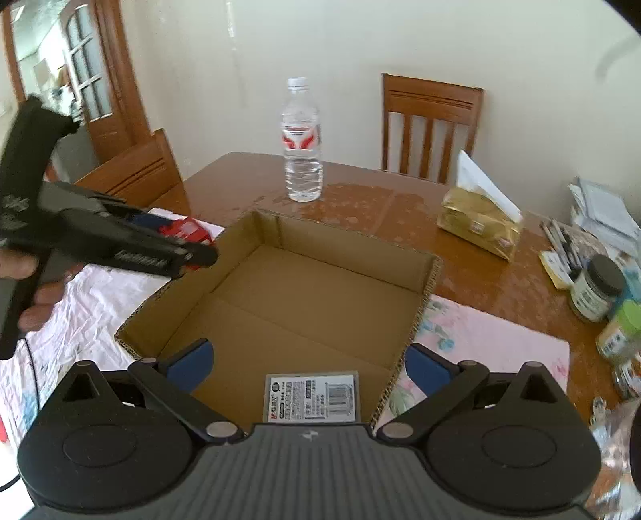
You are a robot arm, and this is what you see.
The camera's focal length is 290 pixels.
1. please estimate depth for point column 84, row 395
0.066 m
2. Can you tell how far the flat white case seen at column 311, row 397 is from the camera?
0.250 m
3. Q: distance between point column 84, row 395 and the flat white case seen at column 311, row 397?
0.210 m
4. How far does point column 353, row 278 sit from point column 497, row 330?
0.193 m
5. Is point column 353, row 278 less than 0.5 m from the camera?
yep
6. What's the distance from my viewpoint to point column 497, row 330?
0.302 m
